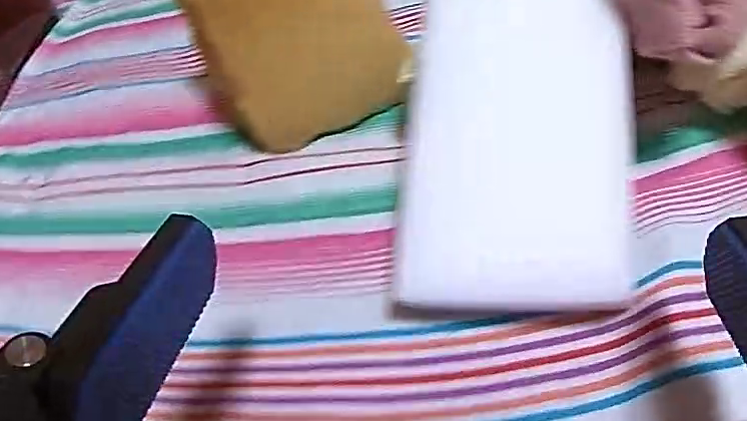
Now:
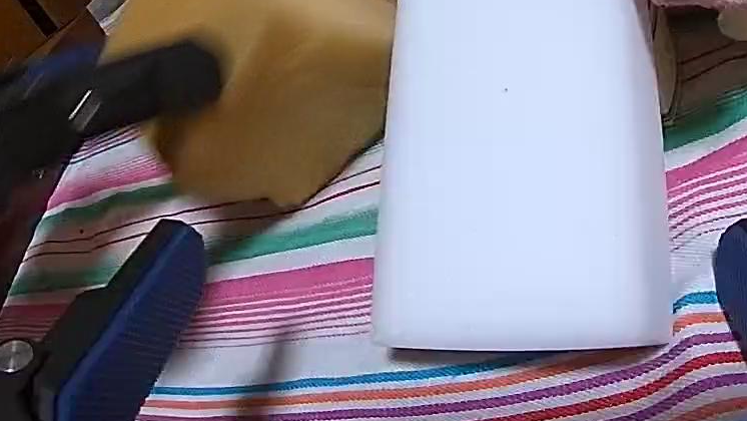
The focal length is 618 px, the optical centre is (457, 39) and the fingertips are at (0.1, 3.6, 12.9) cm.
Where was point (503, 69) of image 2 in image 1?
[522, 91]
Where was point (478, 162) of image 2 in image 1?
[499, 161]
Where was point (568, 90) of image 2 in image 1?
[576, 113]
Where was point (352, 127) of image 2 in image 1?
[323, 110]
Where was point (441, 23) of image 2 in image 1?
[467, 48]
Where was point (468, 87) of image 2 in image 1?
[491, 102]
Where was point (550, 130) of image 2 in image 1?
[561, 142]
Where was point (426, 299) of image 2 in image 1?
[441, 267]
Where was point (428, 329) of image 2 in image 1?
[440, 291]
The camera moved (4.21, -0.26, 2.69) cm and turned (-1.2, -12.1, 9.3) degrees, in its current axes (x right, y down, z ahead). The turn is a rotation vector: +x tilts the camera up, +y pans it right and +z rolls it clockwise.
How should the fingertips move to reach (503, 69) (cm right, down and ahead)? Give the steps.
In image 1: (522, 91)
Lens distortion: small
Corrected for the turn = (522, 91) rotated by (1.2, 12.1, -9.3) degrees = (665, 58)
Shift in x = 665 − 503 = 162 px
Pixels from centre = 665 − 457 = 208 px
Depth = (focal length × move right − pixels from centre × move ahead) / shift = (618 × 4.21 − 208 × 2.69) / 162 = (2601.78 − 559.52) / 162 = 2042.26 / 162 = 12.6 cm
Right of the camera = (x − centre x) × depth / focal length = (503 − 457) × 12.6 / 618 = 0.9 cm
Down from the camera = (y − centre y) × depth / focal length = (69 − 39) × 12.6 / 618 = 0.6 cm
Offset = (right, down, depth) − fingertips = (0.9, 0.6, 12.6) − (0.1, 3.6, 12.9) = (0.8, -3.0, -0.3) cm
If I closed now, would that point be between the fingertips? no
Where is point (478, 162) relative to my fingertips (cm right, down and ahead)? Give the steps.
In image 1: (499, 161)
Lens distortion: small
Corrected for the turn = (499, 161) rotated by (1.2, 12.1, -9.3) degrees = (652, 133)
Shift in x = 652 − 478 = 174 px
Pixels from centre = 652 − 457 = 195 px
Depth = (focal length × move right − pixels from centre × move ahead) / shift = (618 × 4.21 − 195 × 2.69) / 174 = (2601.78 − 524.55) / 174 = 2077.23 / 174 = 11.9 cm
Right of the camera = (x − centre x) × depth / focal length = (478 − 457) × 11.9 / 618 = 0.4 cm
Down from the camera = (y − centre y) × depth / focal length = (162 − 39) × 11.9 / 618 = 2.4 cm
Offset = (right, down, depth) − fingertips = (0.4, 2.4, 11.9) − (0.1, 3.6, 12.9) = (0.3, -1.2, -1.0) cm
If I closed now, would that point be between the fingertips? maybe
